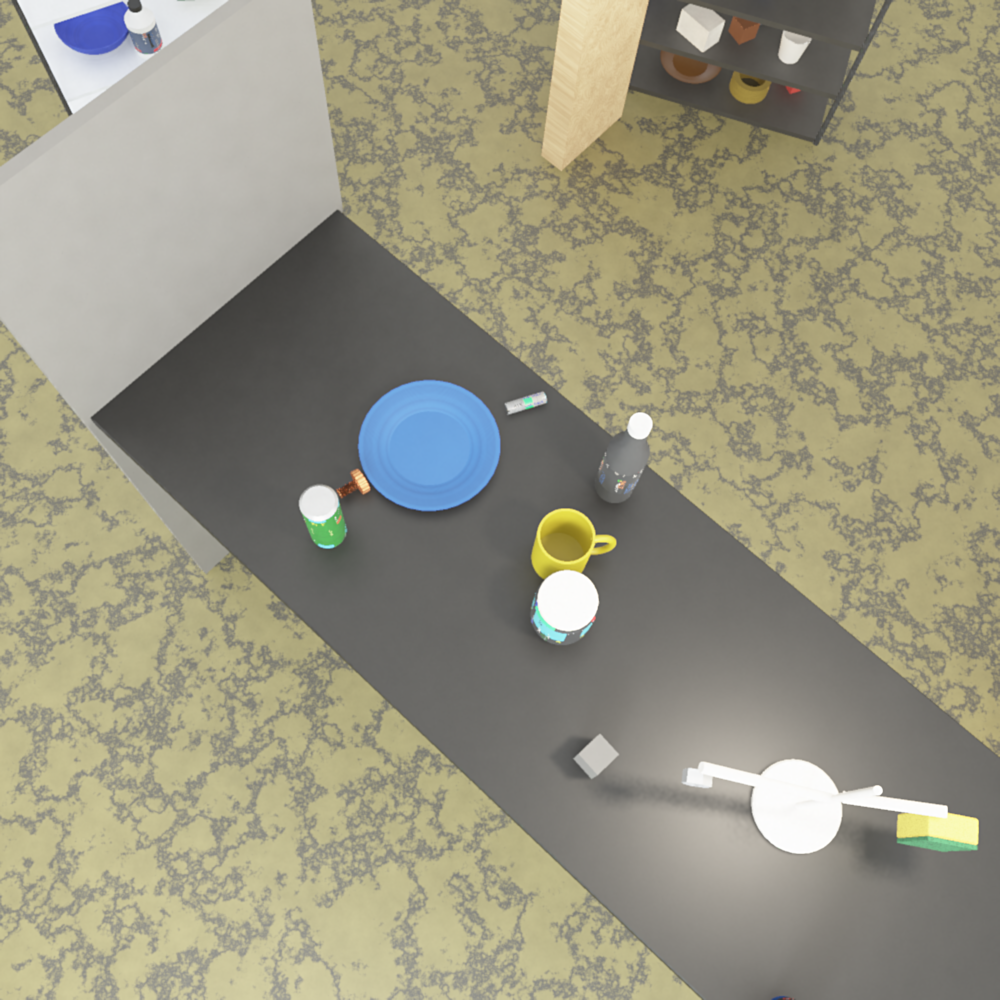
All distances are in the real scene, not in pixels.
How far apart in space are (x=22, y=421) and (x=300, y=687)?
3.131ft

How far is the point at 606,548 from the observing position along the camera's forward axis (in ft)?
4.92

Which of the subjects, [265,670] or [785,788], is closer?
[785,788]

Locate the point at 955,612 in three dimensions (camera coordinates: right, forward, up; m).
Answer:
(1.084, 2.431, -0.268)

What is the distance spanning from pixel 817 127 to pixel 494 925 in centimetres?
227.0

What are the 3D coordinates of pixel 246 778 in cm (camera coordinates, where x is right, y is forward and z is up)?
(-55.1, 221.9, -60.5)

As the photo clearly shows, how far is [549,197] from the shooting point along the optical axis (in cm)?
277.7

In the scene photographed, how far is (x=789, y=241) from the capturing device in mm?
2768

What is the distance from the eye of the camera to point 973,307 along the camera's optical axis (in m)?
2.73

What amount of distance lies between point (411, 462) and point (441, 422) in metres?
0.08

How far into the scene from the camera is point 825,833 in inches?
55.27

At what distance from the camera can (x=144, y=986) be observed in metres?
2.07

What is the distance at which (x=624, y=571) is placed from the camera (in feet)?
5.03

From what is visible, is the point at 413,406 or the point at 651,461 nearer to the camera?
the point at 413,406

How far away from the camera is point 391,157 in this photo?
2796 millimetres

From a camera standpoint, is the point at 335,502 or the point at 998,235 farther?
the point at 998,235

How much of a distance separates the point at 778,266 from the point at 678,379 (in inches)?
17.77
